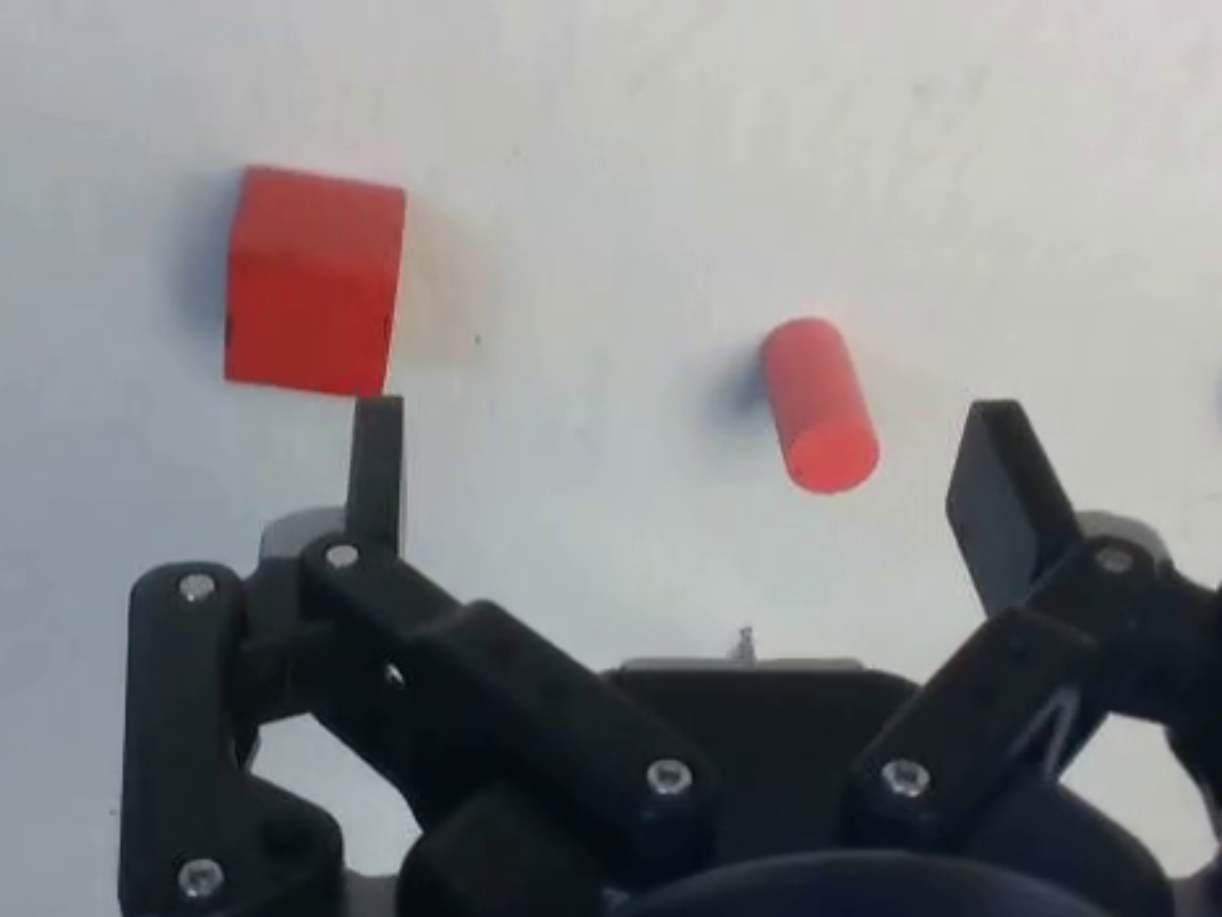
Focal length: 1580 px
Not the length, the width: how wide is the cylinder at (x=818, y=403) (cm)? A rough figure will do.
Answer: 3 cm
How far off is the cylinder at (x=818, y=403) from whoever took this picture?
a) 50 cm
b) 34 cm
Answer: a
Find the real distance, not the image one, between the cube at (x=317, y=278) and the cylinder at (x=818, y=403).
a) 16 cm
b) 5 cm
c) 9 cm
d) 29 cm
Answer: a
